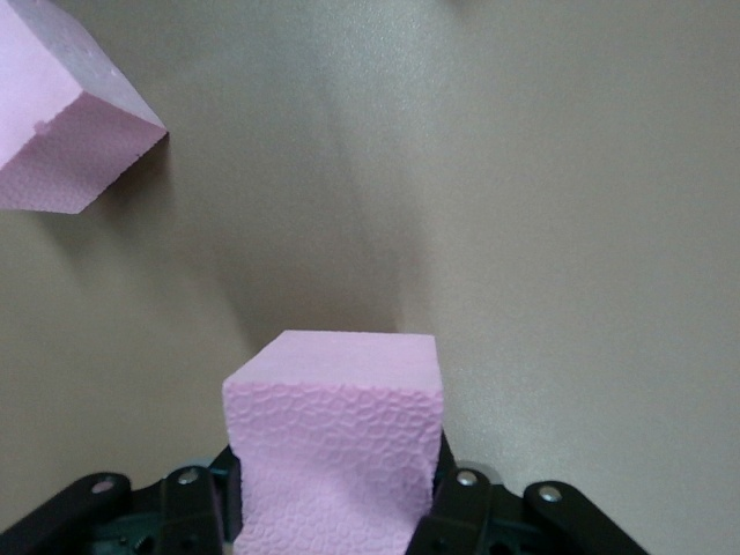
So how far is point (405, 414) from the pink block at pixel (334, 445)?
21 mm.
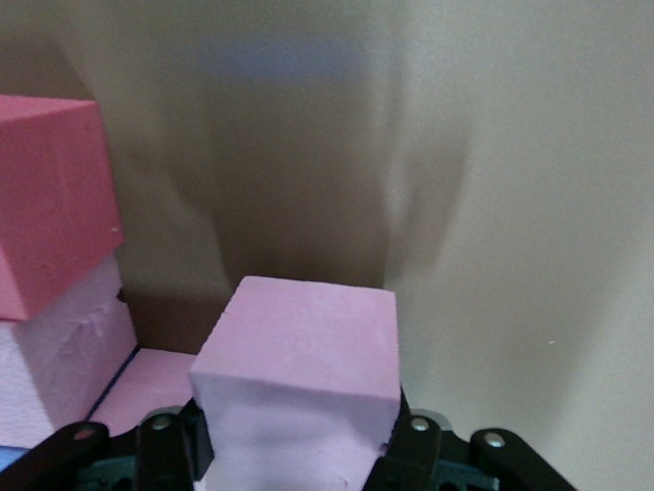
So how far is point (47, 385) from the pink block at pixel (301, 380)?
98 mm.
